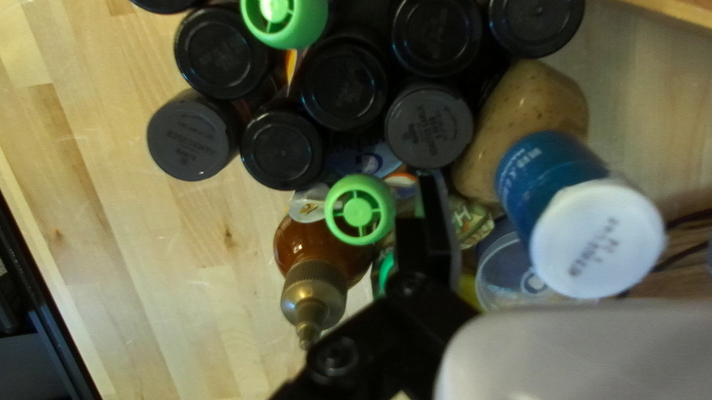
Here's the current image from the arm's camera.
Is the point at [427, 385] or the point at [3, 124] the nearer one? the point at [427, 385]
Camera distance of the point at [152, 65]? roughly 34.7 centimeters
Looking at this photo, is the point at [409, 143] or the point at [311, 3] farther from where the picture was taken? the point at [409, 143]
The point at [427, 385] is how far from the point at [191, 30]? roughly 19.2 centimeters
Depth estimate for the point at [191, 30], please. roughly 23.1 centimeters
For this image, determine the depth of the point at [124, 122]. roughly 36.5 centimeters
